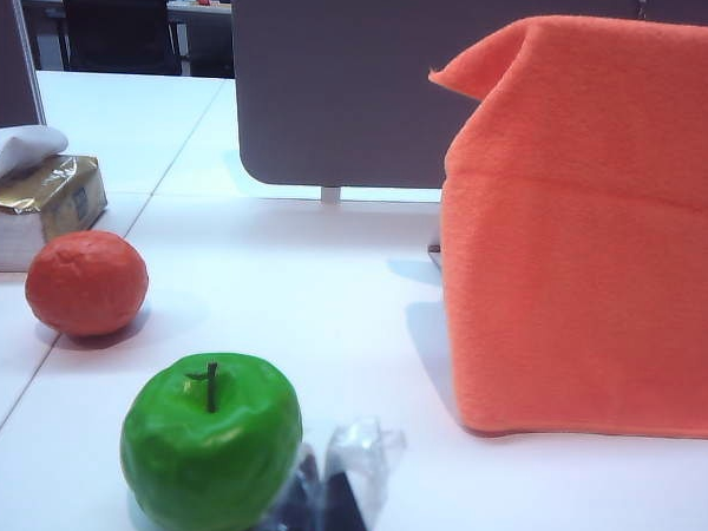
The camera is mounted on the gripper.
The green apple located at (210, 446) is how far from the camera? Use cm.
I'd say 21.9 centimeters.
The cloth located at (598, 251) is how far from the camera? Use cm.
I'd say 31.5 centimeters.
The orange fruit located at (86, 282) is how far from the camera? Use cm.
I'd say 34.7 centimeters.
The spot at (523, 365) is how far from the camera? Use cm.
I'd say 31.6 centimeters.
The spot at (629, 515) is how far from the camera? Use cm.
I'd say 27.3 centimeters.
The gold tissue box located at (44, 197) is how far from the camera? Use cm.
I'd say 44.8 centimeters.
